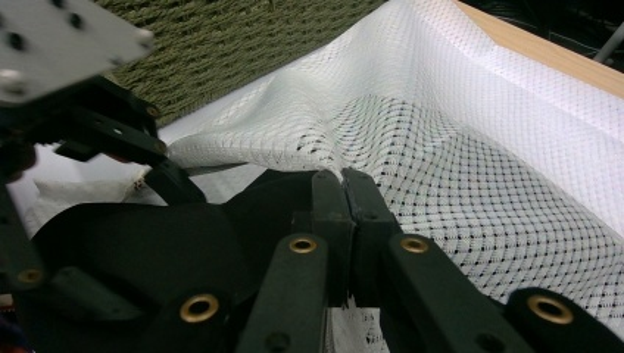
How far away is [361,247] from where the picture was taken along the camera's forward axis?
0.081 m

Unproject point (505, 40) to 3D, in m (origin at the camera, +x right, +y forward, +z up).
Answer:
(0.232, 0.380, 0.162)

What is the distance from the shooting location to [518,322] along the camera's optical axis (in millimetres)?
57

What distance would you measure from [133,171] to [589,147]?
38.3 centimetres

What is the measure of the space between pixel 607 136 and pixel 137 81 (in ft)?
1.318

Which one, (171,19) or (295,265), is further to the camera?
(171,19)

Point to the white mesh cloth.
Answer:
[470,147]

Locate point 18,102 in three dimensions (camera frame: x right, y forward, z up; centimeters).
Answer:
(-8.2, 8.9, 2.1)

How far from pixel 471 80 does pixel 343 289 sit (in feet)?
1.049

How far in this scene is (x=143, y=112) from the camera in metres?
0.186

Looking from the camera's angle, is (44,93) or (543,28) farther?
(543,28)

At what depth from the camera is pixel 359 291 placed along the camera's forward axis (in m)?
0.083

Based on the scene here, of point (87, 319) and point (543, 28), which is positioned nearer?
point (87, 319)

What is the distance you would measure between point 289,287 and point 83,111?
0.152m

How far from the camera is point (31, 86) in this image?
0.300 feet

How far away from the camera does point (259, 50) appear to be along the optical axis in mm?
309

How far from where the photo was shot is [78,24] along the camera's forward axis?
0.342ft

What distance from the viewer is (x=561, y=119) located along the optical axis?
29.4 cm
